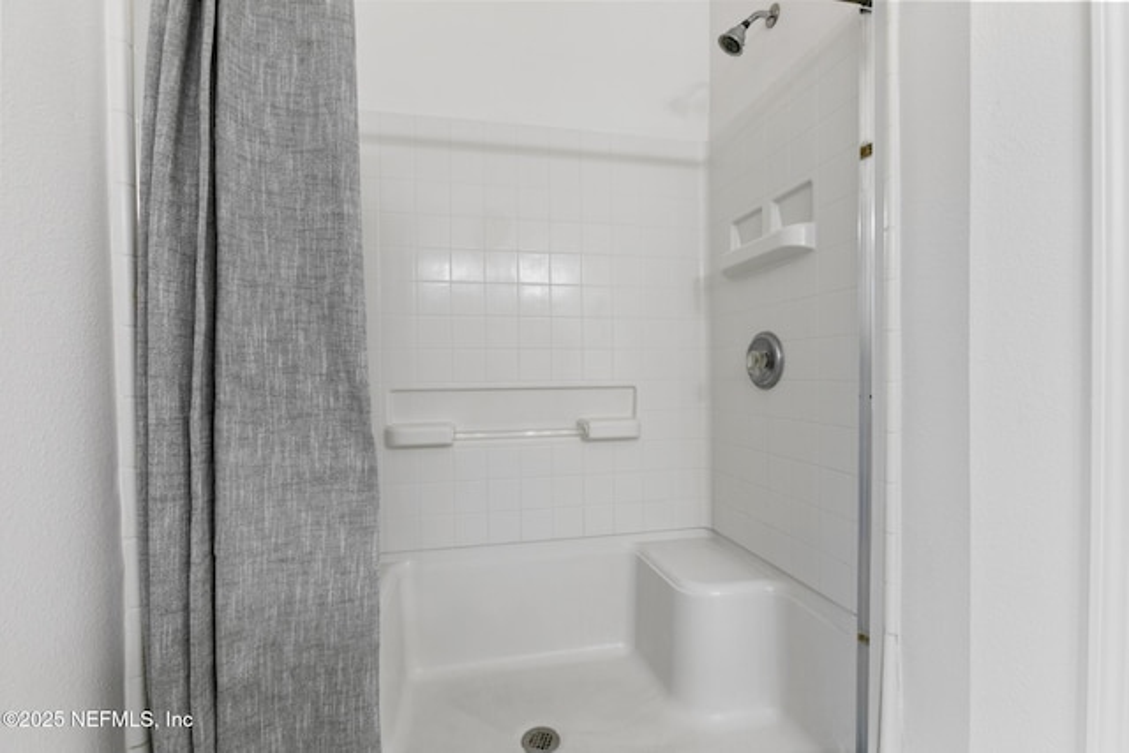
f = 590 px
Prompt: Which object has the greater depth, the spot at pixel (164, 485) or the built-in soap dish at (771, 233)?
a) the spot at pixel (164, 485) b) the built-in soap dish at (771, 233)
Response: b)

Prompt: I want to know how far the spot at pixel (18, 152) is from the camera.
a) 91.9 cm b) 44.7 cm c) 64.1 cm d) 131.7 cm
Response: c)

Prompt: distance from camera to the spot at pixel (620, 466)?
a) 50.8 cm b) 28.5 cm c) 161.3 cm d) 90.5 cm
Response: c)

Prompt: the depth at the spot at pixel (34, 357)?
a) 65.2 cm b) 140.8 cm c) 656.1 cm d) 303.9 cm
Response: a)

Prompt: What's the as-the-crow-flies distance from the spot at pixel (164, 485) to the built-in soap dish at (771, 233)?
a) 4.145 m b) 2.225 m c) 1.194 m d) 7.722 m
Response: c)

